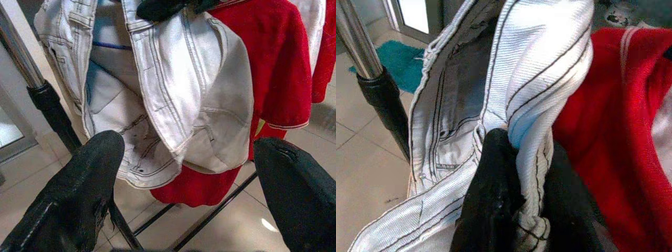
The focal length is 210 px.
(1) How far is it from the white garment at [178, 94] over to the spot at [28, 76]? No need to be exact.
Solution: 17cm
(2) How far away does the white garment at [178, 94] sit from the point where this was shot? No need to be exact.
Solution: 24cm
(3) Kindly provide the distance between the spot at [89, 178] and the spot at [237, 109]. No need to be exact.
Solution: 28cm
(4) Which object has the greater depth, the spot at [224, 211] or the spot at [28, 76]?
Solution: The spot at [224, 211]
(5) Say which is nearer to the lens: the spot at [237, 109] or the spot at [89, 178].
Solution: The spot at [89, 178]
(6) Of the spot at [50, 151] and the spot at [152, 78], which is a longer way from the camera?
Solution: The spot at [50, 151]
